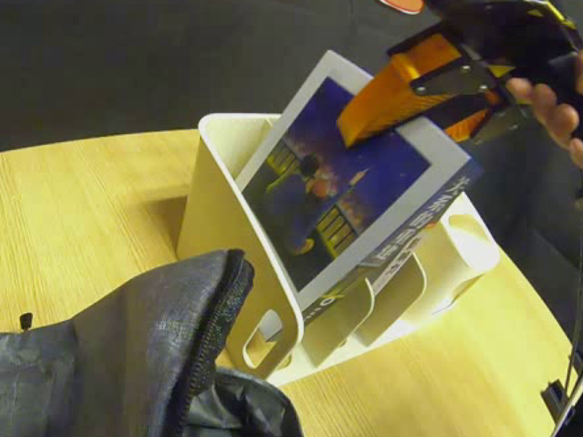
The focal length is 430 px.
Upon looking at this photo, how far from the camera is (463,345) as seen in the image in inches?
23.43

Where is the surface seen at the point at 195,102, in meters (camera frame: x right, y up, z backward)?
(-0.148, 0.234, -0.703)

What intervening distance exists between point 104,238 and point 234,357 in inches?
9.19

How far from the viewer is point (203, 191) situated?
0.427 m

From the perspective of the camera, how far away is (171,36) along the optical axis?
58.4 cm

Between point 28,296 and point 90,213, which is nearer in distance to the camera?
point 28,296

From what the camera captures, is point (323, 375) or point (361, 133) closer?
point (361, 133)

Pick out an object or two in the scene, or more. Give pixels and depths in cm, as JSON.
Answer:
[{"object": "dark picture cover", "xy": [337, 184], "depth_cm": 33.7}, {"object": "white bookshelf", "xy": [238, 231], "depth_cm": 38.1}]

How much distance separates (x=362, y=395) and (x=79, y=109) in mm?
602

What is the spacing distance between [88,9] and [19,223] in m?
0.353

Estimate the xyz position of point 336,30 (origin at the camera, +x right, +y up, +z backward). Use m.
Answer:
(0.107, 0.352, -0.642)

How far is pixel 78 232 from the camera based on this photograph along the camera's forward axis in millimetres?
478

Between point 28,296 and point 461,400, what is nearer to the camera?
point 28,296

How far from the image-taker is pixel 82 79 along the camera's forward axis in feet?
1.782

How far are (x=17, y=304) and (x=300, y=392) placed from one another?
12.95 inches

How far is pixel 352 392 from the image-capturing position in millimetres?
448

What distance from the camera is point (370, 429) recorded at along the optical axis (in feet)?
1.372

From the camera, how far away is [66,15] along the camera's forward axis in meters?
0.450
